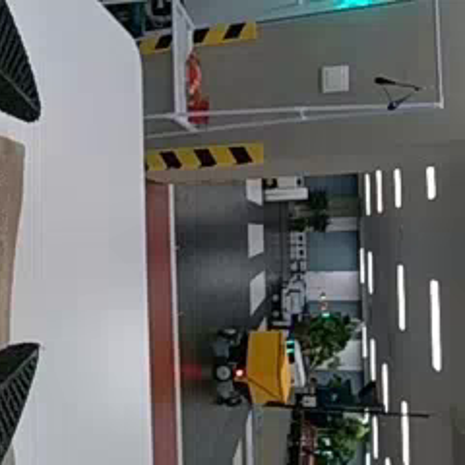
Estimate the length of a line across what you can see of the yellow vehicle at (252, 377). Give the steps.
Real size ≈ 71.4 cm
Endpoints: (251, 331), (253, 403)
Size in the image = √((253 − 251)² + (403 − 331)²) = 72 px
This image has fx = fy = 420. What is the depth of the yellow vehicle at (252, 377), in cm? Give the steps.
Distance = focal length × real size ÷ size in the image = 420 × 71.4 ÷ 72 = 416.5 cm
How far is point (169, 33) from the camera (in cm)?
221.3
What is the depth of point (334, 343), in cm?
895.9
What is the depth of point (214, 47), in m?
2.168
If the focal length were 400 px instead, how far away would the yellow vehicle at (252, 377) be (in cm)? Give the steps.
Distance = focal length × real size ÷ size in the image = 400 × 71.4 ÷ 72 = 396.7 cm
